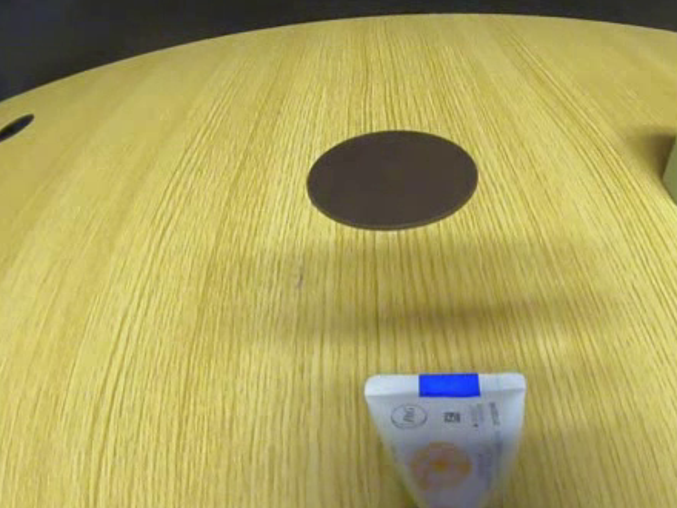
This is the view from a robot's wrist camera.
Question: depth from camera for the point at <505, 131>
Report lengths in metres.
Answer: Approximately 0.298 m

Question: I need to know which is nearer the camera, the point at <493, 57> or the point at <460, 103>.
Answer: The point at <460, 103>

Question: From where this photo was taken, how far away is the point at <502, 294>, in metres?
Answer: Approximately 0.200 m

